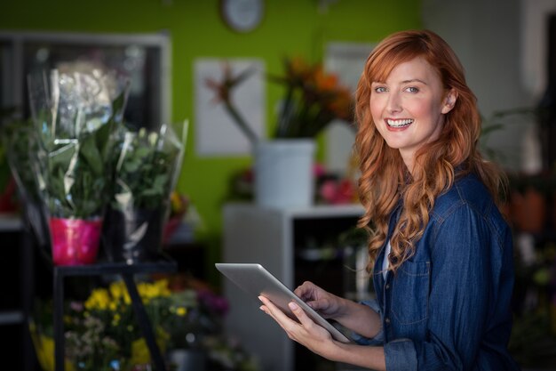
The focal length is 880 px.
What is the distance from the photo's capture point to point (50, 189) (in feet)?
6.37

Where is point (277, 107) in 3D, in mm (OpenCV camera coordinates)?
(-3, -588, 6660)

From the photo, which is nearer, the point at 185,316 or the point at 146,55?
the point at 185,316

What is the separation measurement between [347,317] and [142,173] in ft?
1.90

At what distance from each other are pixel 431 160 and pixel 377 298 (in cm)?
30

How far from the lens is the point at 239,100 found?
258 inches

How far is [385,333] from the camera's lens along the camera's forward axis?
1.61 m

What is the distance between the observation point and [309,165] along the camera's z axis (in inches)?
165

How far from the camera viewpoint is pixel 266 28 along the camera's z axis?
6586 millimetres

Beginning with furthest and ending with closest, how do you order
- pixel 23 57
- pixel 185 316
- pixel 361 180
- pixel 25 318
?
pixel 23 57 → pixel 25 318 → pixel 185 316 → pixel 361 180

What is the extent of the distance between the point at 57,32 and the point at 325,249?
2917 millimetres

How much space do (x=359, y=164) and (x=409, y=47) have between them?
33cm

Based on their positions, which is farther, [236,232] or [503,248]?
[236,232]

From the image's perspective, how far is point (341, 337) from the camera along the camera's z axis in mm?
1551

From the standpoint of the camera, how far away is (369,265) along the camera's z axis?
71.0 inches

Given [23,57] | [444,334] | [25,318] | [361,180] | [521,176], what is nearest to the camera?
[444,334]

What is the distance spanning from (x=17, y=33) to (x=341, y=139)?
101 inches

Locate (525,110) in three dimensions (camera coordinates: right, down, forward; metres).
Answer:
(0.74, -0.22, 2.65)

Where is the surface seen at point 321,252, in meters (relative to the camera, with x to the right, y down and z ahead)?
(0.21, 0.32, 4.21)

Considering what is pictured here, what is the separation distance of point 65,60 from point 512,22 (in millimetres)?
3376

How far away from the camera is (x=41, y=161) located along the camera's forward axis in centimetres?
197

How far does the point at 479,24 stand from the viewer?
6.89 meters
